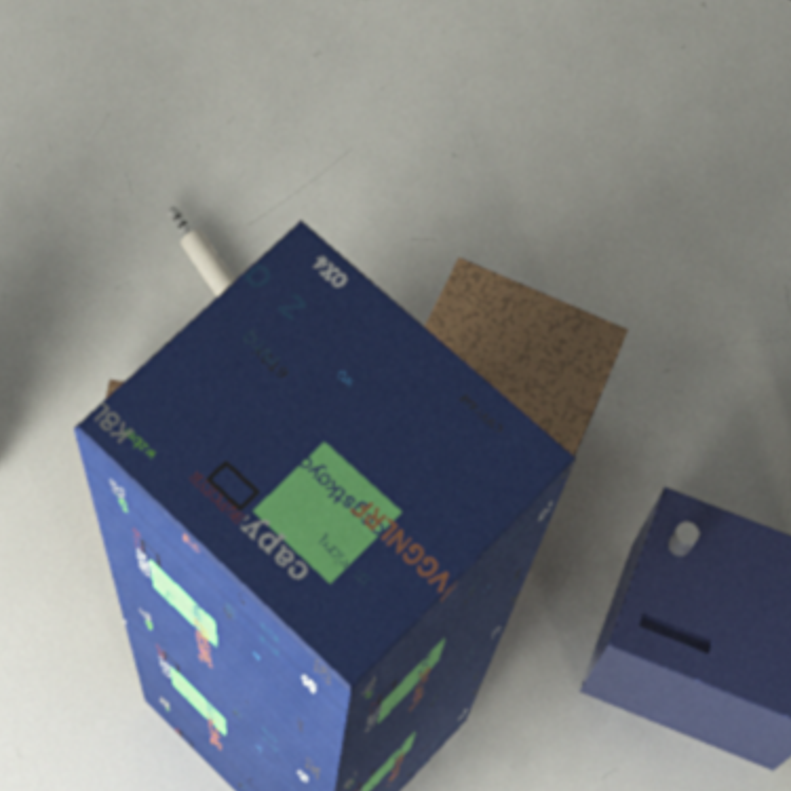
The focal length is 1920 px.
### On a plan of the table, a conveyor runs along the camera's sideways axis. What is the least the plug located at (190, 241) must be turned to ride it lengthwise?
approximately 56 deg

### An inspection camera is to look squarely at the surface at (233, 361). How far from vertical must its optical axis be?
approximately 0 deg

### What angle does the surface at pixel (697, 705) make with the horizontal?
approximately 90 deg

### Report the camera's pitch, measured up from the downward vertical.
approximately 22 deg

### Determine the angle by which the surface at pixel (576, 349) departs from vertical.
approximately 90 deg

